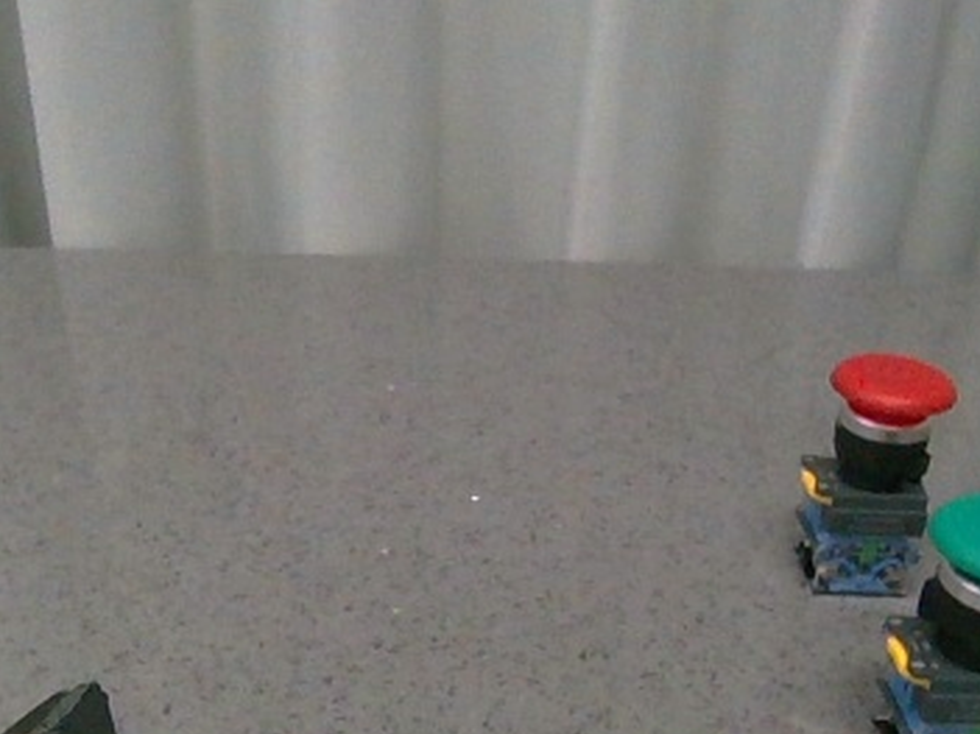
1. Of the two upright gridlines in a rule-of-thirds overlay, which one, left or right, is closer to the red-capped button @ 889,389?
right
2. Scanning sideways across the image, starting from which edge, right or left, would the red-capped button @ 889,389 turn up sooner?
right
